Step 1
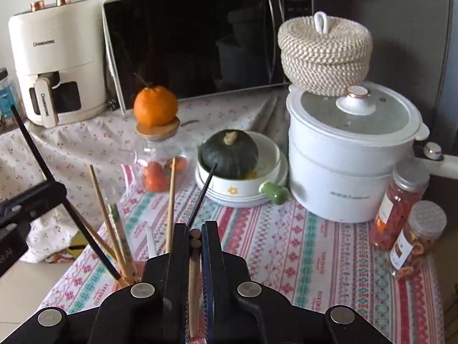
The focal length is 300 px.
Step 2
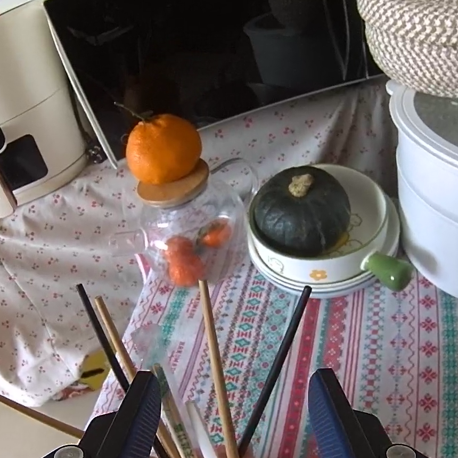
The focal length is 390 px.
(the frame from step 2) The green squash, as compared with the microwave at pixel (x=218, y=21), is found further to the right in the image.
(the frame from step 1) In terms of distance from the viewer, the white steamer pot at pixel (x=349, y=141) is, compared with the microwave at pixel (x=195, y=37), closer.
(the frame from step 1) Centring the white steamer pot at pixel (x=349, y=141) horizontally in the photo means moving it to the left.
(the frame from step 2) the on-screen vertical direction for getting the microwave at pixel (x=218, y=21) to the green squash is down
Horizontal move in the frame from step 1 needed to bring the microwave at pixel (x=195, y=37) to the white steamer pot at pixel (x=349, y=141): right.
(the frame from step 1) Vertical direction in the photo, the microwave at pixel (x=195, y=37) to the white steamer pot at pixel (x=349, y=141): down.
